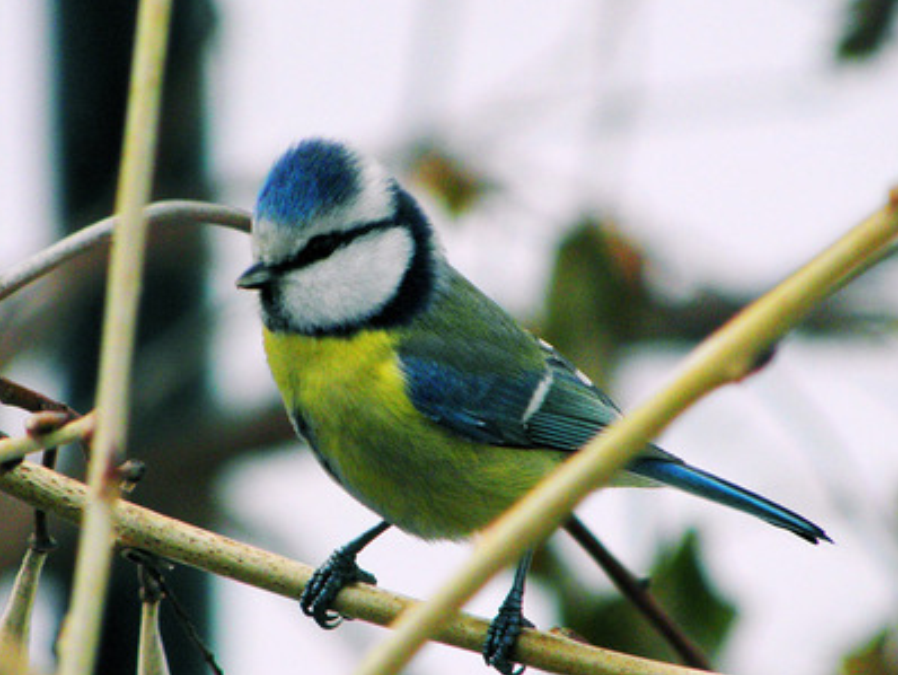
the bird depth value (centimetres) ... 33
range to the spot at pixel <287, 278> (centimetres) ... 34
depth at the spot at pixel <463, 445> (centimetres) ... 33
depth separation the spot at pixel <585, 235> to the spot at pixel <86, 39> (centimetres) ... 8
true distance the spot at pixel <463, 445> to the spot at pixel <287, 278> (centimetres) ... 4
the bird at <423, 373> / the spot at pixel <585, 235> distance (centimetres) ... 6
